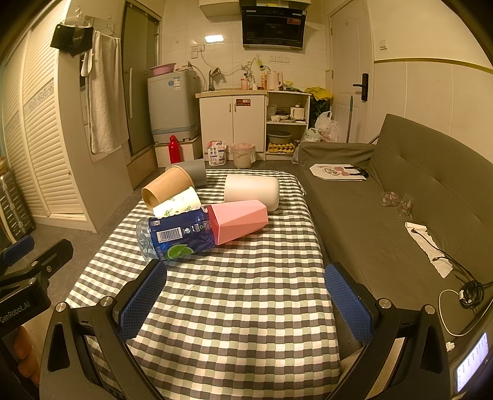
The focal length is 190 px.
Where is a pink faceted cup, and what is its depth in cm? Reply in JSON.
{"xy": [240, 220], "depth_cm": 28.0}
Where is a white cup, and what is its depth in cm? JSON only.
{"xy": [251, 191], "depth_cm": 34.4}
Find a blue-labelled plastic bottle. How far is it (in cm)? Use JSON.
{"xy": [174, 238], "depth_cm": 23.9}
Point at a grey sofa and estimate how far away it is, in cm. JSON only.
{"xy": [354, 220], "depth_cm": 66.4}
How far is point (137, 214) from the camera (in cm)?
37.1
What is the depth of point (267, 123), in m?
1.88
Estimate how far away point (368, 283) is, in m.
0.43
